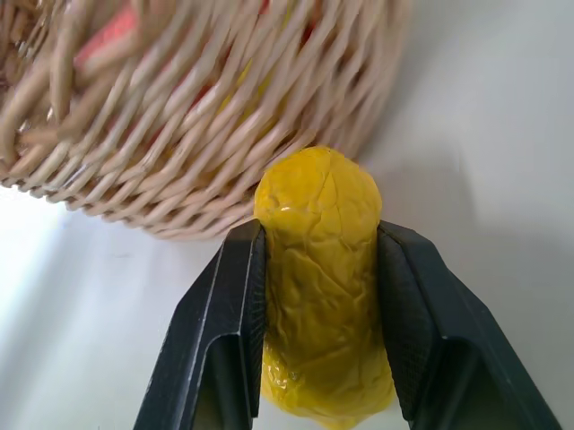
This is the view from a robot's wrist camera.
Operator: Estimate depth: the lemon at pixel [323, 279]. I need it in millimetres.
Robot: roughly 77 millimetres
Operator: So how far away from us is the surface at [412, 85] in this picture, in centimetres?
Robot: roughly 12 centimetres
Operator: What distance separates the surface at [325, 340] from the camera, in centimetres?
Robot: roughly 8 centimetres
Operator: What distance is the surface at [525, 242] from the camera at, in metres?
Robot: roughly 0.09 metres
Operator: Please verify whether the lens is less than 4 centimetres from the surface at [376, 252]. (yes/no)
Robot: no
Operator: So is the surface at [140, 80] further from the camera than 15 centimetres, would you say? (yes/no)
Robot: no
